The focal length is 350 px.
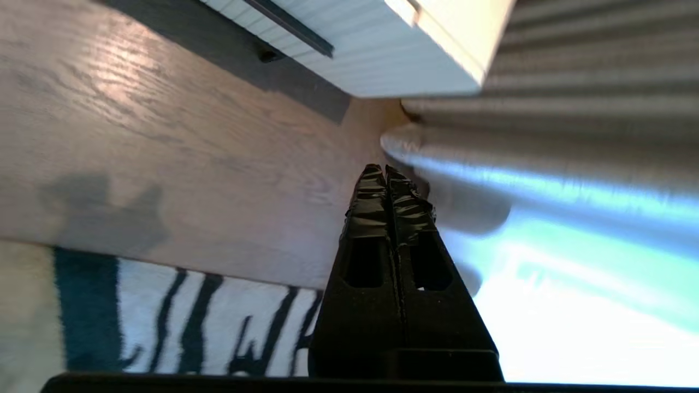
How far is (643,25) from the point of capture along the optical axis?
21.09 inches

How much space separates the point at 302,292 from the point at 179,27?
1.991ft

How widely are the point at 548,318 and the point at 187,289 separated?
71.3 centimetres

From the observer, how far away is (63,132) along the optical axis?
545 mm

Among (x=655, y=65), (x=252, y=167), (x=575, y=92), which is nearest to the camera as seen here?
(x=655, y=65)

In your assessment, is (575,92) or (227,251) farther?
(227,251)

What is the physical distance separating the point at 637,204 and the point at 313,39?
0.505m

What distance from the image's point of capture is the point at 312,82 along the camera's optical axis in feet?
2.490

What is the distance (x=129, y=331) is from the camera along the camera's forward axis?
0.650 m

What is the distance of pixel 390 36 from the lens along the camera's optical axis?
0.389m

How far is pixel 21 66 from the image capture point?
0.505 meters

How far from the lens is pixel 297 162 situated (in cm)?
77.8

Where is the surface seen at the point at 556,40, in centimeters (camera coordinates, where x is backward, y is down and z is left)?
(-64.5, -29.5, -38.2)

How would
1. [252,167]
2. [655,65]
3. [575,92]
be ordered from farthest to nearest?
[252,167]
[575,92]
[655,65]

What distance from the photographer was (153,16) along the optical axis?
57.9 cm

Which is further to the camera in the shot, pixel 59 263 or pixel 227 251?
pixel 227 251

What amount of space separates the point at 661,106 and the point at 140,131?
79.5 centimetres

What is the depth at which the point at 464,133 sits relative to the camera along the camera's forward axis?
31.11 inches

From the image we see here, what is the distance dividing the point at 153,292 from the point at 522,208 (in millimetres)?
739

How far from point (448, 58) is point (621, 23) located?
38.6cm

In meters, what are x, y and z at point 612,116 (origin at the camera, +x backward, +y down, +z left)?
(-0.525, -0.125, -0.397)

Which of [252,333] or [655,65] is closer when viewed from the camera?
[655,65]

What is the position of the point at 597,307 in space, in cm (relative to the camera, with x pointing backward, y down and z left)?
(-61.4, 19.2, -43.6)
